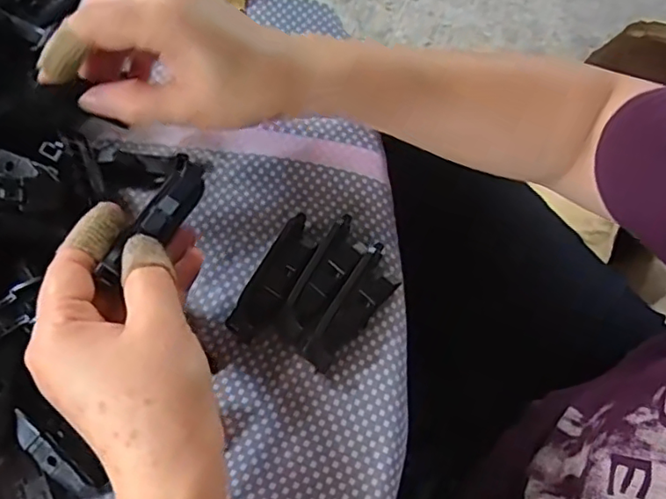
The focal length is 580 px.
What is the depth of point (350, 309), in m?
0.292
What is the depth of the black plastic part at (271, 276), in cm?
30.8
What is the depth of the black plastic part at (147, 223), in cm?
26.6
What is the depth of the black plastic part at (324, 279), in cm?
30.8
